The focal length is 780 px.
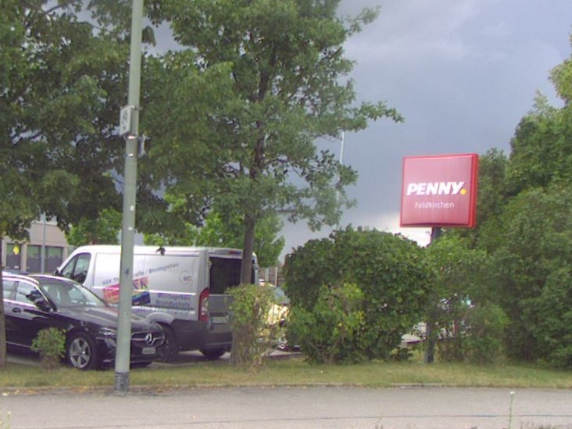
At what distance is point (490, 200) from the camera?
1917 centimetres

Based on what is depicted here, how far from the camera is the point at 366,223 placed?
1448cm

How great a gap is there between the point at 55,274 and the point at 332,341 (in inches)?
220

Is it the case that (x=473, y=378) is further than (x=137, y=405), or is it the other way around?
(x=473, y=378)

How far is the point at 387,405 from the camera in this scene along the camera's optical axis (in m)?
8.87

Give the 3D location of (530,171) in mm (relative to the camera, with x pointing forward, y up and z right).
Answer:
(18985, 834, 5183)

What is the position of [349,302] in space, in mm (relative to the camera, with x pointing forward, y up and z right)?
(11890, -1262, 887)

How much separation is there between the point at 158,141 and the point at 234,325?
2.69m

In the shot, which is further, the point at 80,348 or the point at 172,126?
the point at 80,348

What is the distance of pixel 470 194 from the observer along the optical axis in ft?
60.2

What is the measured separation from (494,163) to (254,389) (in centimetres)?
1282

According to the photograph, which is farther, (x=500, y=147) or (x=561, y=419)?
(x=500, y=147)

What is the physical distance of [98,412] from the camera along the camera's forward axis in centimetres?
706

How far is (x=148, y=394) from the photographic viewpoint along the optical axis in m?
8.24

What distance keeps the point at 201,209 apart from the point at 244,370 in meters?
3.00

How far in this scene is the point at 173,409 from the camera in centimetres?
757

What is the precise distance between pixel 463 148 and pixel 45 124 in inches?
440

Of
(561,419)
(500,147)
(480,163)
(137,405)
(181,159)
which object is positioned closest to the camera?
(137,405)

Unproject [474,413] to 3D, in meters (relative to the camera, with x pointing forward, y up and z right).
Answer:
(8.83, -2.06, 1.96)

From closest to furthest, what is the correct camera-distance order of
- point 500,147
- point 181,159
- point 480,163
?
1. point 181,159
2. point 480,163
3. point 500,147

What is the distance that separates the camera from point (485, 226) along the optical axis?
17.6 m

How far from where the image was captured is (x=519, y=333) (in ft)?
48.9

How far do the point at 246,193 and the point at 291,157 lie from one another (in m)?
2.98
